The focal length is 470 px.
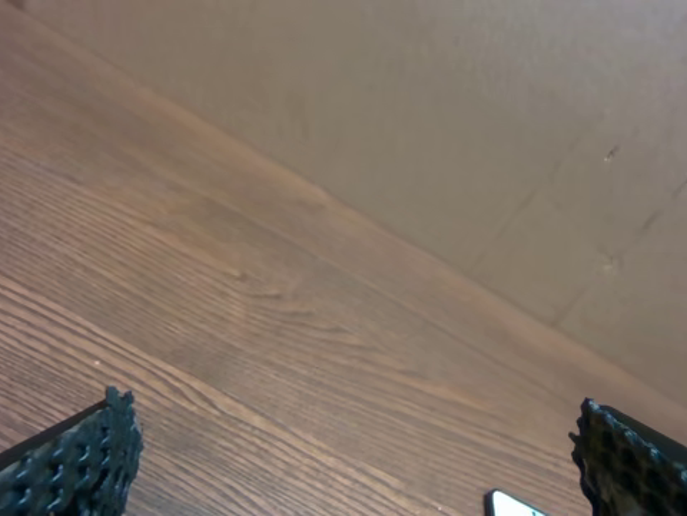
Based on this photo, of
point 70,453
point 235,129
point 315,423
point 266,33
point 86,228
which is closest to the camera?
point 70,453

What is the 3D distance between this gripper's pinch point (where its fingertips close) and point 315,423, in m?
0.231

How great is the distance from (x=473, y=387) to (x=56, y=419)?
33.4 cm

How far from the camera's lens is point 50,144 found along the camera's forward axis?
1.346 feet

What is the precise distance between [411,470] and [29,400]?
0.233m

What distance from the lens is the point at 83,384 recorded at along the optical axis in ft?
0.842

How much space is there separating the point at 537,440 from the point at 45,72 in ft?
2.044

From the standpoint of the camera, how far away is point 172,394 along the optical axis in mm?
278

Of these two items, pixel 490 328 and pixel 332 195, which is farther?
pixel 332 195

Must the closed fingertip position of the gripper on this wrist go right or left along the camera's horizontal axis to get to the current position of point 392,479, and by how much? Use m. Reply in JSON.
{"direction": "right", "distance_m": 0.030}

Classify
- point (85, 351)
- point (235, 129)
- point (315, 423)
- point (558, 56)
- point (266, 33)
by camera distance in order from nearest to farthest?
point (85, 351) → point (315, 423) → point (558, 56) → point (266, 33) → point (235, 129)

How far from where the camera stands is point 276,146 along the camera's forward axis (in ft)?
2.019

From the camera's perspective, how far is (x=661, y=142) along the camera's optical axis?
53.4 centimetres

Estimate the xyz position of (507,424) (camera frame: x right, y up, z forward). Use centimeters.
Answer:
(14.9, -15.1, 41.4)

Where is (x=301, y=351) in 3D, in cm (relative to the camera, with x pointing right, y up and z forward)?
(-3.2, -7.2, 36.1)

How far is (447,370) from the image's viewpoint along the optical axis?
1.430 ft

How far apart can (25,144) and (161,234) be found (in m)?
0.136

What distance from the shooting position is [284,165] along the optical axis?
62.3cm

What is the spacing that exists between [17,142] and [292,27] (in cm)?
31.8

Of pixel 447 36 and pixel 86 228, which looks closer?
pixel 86 228

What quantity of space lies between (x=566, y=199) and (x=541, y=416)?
10.94 inches

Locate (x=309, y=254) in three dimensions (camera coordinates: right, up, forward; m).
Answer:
(-0.034, 0.004, 0.478)

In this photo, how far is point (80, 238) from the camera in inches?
13.43

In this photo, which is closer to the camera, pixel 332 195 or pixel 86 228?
pixel 86 228

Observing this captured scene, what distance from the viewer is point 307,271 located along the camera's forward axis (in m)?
0.451

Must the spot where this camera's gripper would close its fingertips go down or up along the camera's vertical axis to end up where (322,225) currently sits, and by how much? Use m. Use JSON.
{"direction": "up", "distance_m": 0.071}

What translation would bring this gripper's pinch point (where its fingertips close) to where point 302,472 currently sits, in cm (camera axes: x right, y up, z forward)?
(-2.7, -9.5, 18.4)
